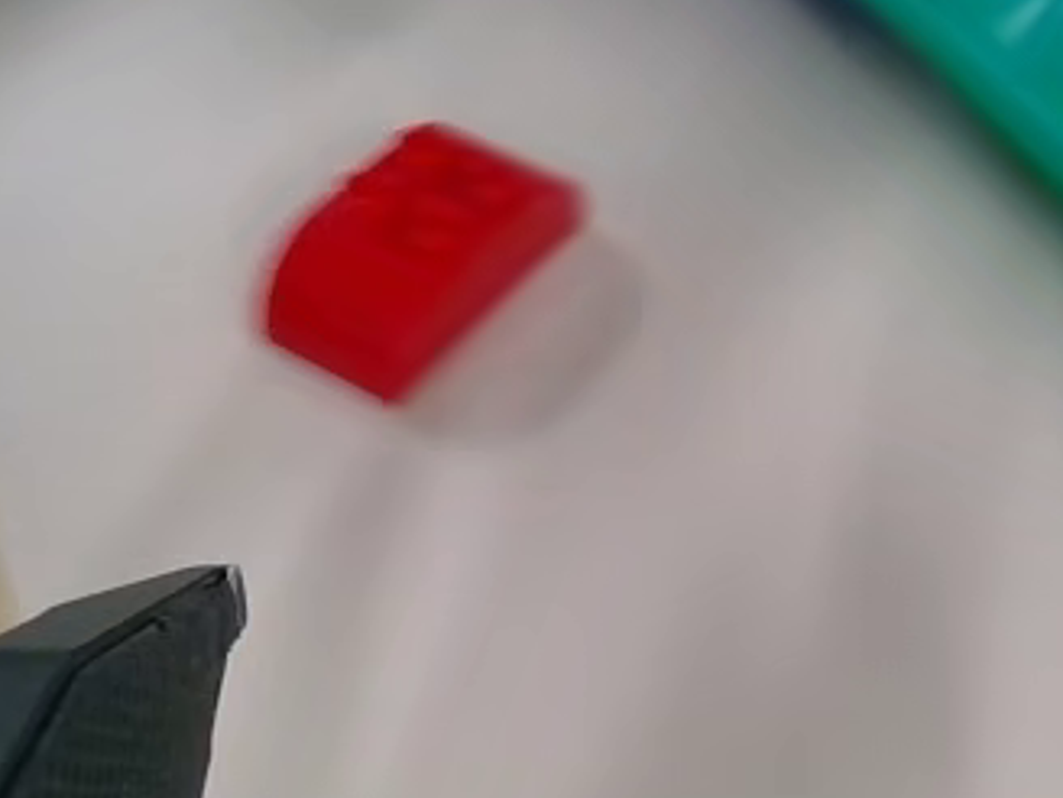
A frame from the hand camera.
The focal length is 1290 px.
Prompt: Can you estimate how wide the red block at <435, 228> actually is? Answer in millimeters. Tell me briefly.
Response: Close to 34mm.

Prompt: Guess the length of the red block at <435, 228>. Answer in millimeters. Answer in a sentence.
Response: It's about 53mm long.

